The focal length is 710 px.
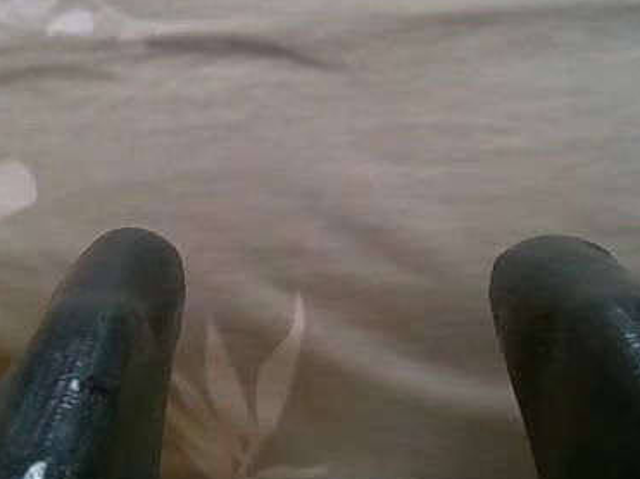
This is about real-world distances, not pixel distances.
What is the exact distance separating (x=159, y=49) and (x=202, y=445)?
131 mm

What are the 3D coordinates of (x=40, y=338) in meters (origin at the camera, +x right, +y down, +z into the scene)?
(-0.028, 0.010, 0.067)

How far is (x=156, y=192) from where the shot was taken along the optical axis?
21.4 cm

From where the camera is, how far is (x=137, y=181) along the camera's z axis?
0.215 meters

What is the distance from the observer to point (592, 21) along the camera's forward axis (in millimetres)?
245

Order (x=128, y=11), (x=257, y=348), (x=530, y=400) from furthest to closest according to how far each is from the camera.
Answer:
(x=128, y=11) > (x=257, y=348) > (x=530, y=400)

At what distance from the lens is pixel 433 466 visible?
21.8 centimetres

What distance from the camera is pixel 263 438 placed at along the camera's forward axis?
0.702 ft

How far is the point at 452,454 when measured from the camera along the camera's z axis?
0.218m

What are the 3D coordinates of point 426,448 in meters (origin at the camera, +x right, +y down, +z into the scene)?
(0.033, 0.064, 0.216)

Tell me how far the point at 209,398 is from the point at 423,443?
0.219ft

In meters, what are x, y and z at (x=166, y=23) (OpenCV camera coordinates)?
(-0.053, -0.075, 0.236)

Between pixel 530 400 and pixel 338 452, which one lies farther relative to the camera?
pixel 338 452

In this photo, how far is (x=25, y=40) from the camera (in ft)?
0.759

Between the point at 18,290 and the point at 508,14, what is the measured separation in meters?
0.187

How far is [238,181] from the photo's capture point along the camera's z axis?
217 mm

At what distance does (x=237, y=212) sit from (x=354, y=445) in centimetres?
8.0

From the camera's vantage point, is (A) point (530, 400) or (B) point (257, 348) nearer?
(A) point (530, 400)

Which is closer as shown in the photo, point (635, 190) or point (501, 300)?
point (501, 300)

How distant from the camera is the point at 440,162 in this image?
0.222m

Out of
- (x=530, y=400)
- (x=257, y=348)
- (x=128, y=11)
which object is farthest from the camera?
(x=128, y=11)

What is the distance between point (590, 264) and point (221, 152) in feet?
0.498

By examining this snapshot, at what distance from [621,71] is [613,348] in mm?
195
